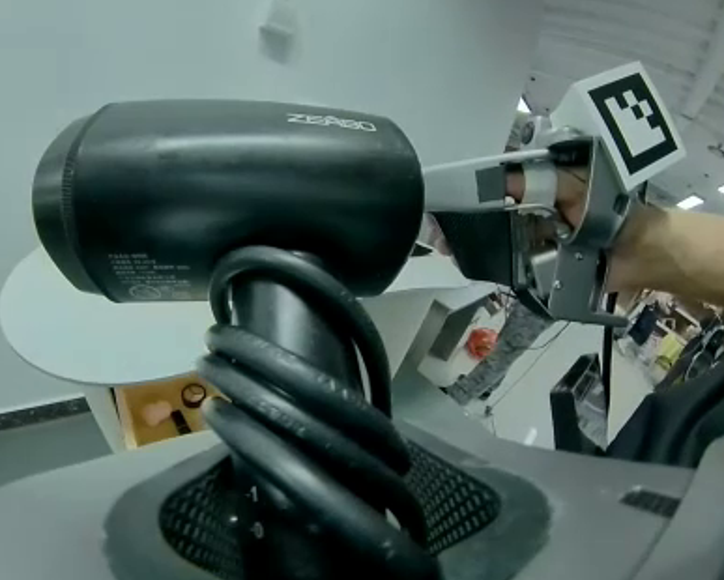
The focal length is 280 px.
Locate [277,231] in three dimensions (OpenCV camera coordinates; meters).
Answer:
(-0.029, -0.020, 0.092)

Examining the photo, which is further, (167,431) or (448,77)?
(448,77)

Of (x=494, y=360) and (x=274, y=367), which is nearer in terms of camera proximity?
(x=274, y=367)

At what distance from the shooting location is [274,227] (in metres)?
0.091

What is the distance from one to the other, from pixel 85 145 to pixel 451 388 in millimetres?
2010

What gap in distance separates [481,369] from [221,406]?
1764mm

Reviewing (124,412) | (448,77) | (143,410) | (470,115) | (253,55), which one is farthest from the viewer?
(470,115)

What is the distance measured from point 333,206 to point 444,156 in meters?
1.623

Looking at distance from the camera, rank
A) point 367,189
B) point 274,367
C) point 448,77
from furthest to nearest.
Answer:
point 448,77 > point 367,189 > point 274,367

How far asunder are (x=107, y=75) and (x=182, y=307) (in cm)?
60.0

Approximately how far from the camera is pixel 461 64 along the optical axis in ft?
3.849

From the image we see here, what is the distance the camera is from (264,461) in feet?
0.214

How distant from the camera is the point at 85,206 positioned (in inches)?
2.60

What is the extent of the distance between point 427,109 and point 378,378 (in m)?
1.431

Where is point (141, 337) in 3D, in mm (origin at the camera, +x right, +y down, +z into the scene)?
(-285, 63, 299)

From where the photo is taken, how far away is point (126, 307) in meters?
0.329

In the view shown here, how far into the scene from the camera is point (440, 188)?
0.161 meters

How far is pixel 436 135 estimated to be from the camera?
1.332 meters

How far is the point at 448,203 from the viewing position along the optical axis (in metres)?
0.163

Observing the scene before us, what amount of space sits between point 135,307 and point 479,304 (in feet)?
6.621

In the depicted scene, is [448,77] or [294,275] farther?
[448,77]

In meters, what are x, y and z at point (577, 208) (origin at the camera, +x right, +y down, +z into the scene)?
(0.129, -0.048, 0.147)

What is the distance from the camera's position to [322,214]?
0.309 feet
